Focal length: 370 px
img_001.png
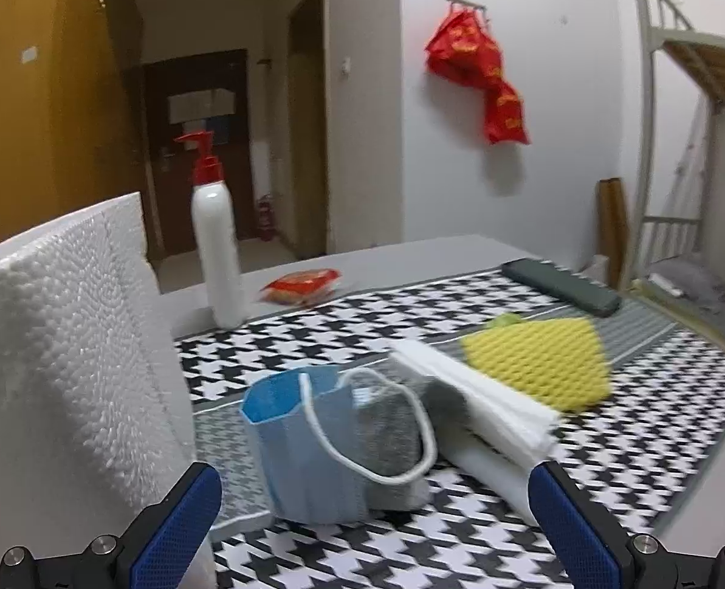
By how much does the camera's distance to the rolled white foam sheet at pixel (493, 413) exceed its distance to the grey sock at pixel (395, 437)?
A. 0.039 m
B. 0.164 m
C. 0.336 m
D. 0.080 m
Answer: A
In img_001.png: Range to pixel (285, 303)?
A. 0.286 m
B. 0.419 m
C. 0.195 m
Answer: B
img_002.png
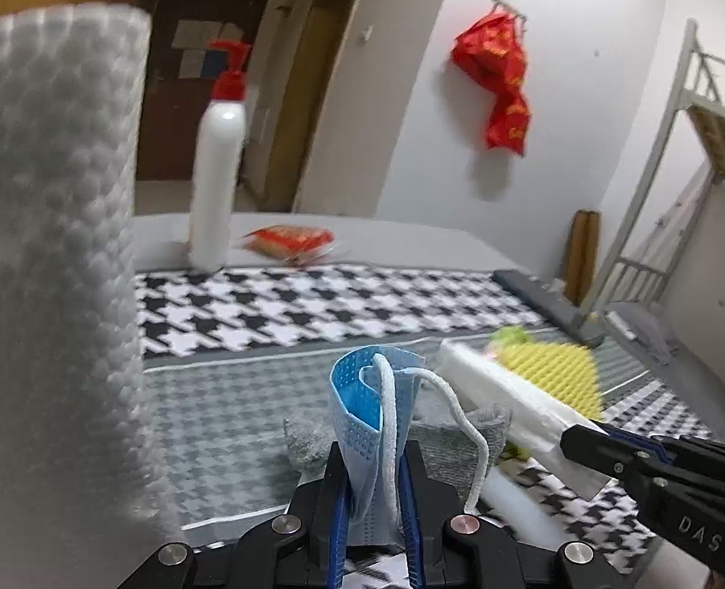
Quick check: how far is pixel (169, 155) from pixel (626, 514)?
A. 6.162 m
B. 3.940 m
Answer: B
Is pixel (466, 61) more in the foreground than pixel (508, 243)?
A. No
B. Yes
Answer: B
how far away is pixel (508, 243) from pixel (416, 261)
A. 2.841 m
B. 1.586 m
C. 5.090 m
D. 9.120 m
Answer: B
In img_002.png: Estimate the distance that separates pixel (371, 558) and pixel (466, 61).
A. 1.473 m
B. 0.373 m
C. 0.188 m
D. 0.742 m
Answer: A
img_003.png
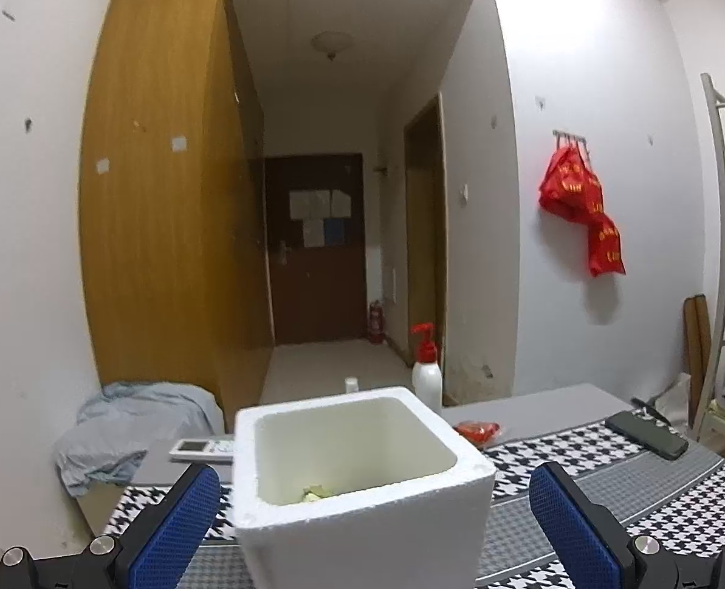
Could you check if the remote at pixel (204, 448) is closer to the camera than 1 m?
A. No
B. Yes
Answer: B
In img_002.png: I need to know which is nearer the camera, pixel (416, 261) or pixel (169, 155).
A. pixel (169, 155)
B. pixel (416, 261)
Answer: B
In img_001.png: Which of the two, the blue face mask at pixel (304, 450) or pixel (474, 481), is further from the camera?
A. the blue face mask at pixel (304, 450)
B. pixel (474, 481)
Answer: B
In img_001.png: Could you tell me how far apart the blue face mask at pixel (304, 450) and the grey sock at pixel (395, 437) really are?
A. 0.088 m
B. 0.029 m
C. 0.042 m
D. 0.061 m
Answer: C
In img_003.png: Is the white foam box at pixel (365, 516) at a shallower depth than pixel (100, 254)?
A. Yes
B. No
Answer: A
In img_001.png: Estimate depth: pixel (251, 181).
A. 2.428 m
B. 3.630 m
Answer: B
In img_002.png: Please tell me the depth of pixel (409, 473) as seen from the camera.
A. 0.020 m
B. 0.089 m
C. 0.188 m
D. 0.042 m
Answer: B
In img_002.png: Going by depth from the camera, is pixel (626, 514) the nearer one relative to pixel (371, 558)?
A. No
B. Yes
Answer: A
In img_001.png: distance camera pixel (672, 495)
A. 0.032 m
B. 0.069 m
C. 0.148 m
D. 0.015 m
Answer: C
